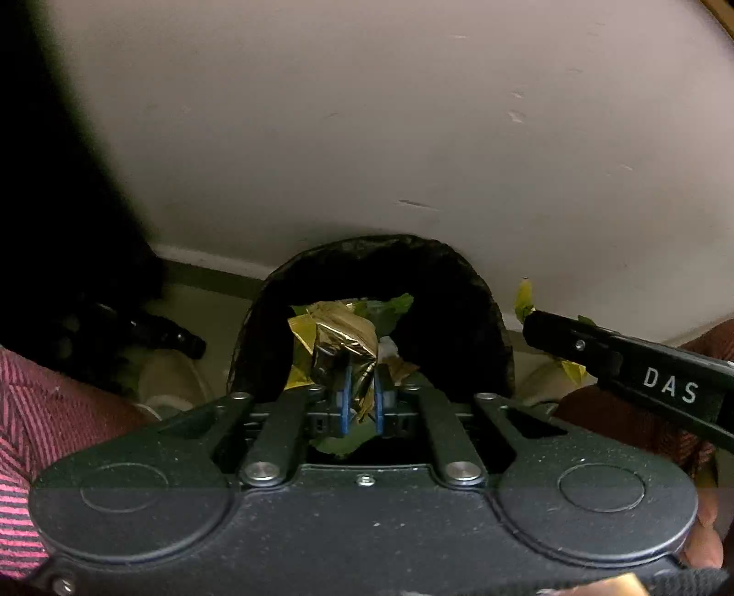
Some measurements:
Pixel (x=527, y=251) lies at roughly 13.7 in from the camera.
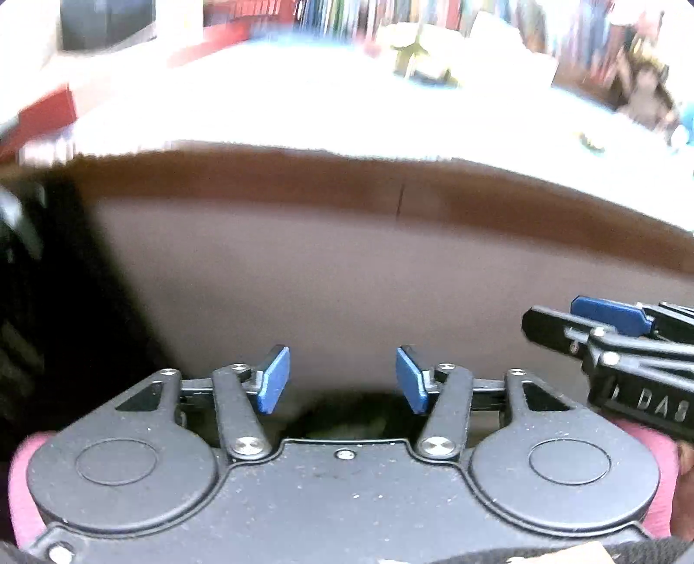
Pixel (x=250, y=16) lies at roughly 20.8 in from the camera.
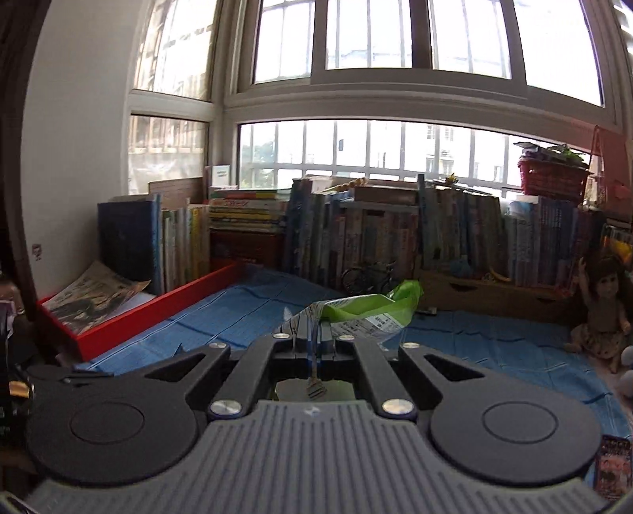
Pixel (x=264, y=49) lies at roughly 39.0 in from the camera.
